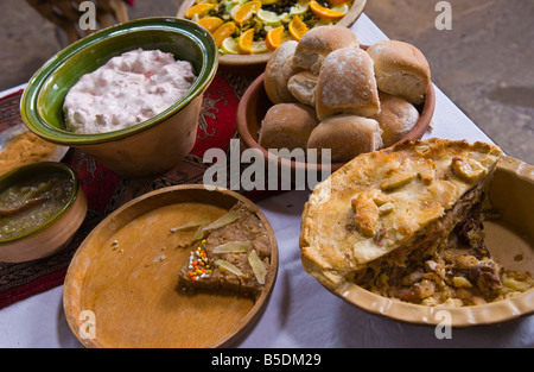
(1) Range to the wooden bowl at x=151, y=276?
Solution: 0.730 meters or so.
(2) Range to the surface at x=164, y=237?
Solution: 0.767 meters or so.
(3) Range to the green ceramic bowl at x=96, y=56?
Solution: 0.904 meters or so.
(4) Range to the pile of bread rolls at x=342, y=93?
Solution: 0.723 meters or so.
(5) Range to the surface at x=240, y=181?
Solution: 0.823 meters or so.
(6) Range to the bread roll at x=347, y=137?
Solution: 0.717 meters or so.
